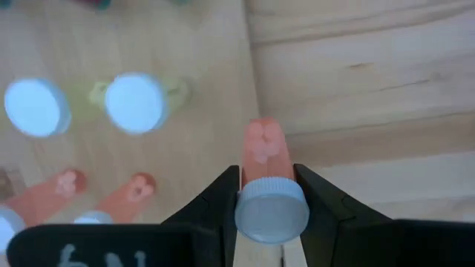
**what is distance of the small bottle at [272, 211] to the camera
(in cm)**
Approximately 8.0 cm.

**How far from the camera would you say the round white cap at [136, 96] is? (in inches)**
Depth: 4.1 in.

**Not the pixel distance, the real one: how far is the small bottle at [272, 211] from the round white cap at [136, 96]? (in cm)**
7.4 cm

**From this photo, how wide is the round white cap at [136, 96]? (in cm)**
About 2.6 cm across.

